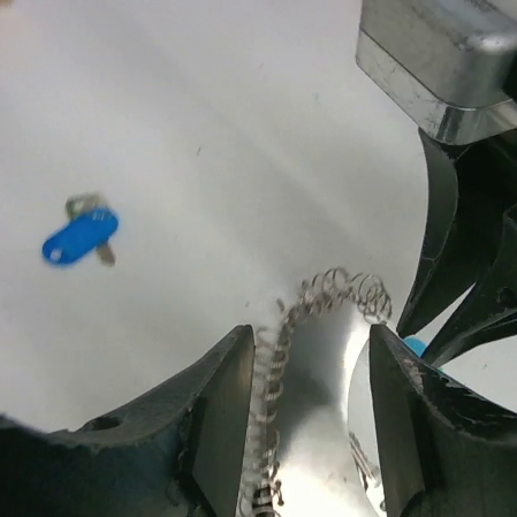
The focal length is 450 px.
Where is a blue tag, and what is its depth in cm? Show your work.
Position in the image: (96, 225)
Edges: (46, 260), (113, 214)
Size in pixels = √((113 - 46)² + (260 - 214)²) = 81 px
Actual size ≈ 4.7 cm
Depth = focal length × actual size / size in pixels = 450 × 4.7 / 81 = 26.1 cm
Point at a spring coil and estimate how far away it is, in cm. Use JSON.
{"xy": [331, 288], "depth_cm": 31.8}
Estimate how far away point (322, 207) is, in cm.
35.2
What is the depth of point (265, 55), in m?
0.42
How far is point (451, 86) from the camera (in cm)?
9.0
